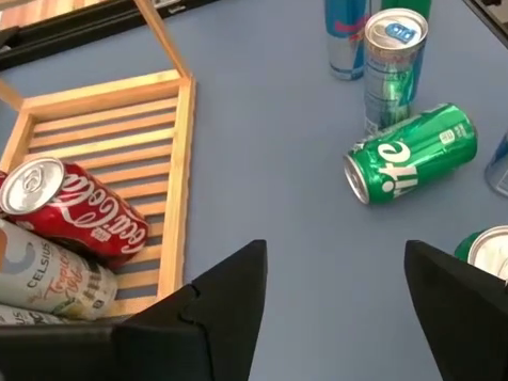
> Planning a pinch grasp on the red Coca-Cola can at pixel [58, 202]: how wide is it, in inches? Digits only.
2.5
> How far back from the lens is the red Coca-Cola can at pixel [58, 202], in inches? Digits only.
10.8
